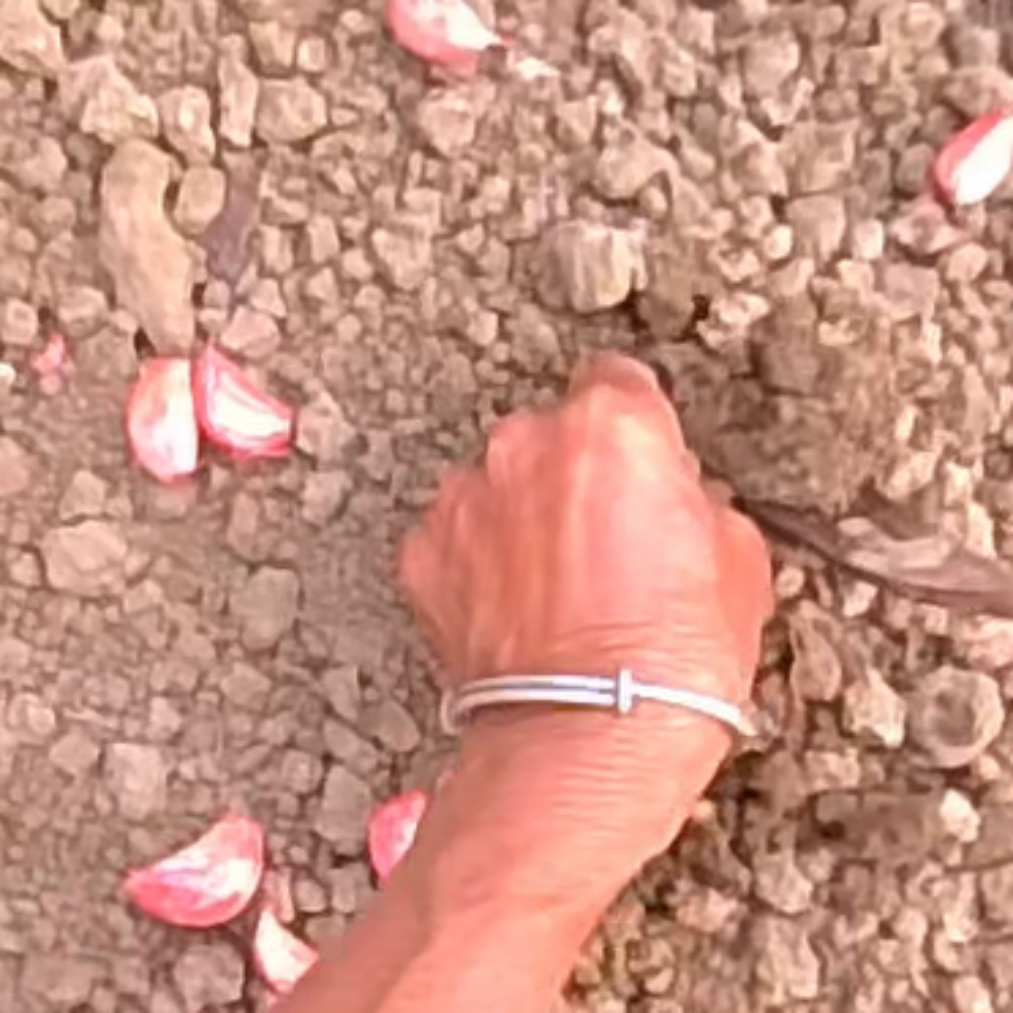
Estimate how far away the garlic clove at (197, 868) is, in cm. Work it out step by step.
Endpoints: (134, 907), (263, 830)
Real span: about 3.9 cm
Span in the image = sqrt((263 - 134)^2 + (907 - 830)^2) = 150 px
Focal length: about 1770 px
Depth = focal length * real span / span in the image = 1770 * 3.9 / 150 = 46.0 cm
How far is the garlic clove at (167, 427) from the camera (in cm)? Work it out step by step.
Endpoints: (153, 358), (169, 483)
Real span: about 3.4 cm
Span in the image = sqrt((169 - 153)^2 + (483 - 358)^2) = 126 px
Depth = focal length * real span / span in the image = 1770 * 3.4 / 126 = 47.8 cm
